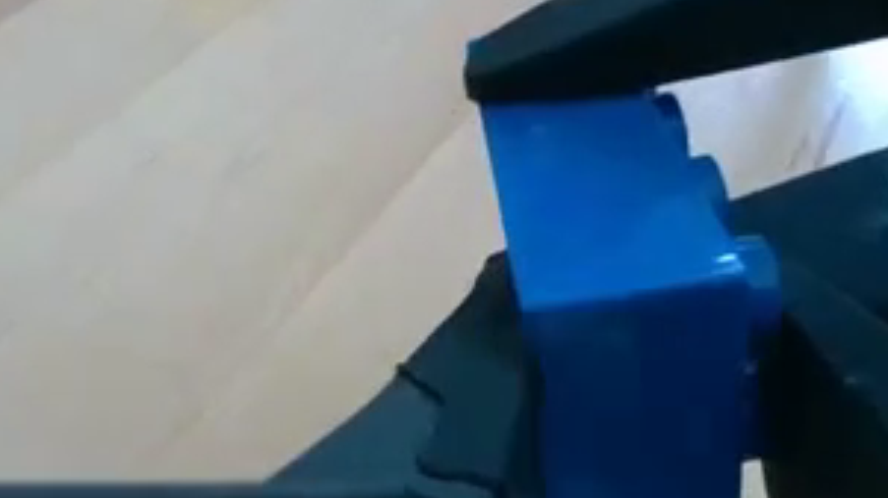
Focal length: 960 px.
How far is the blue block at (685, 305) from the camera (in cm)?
8.9
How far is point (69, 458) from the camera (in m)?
0.286
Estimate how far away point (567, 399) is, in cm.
8.7
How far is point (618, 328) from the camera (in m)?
0.085
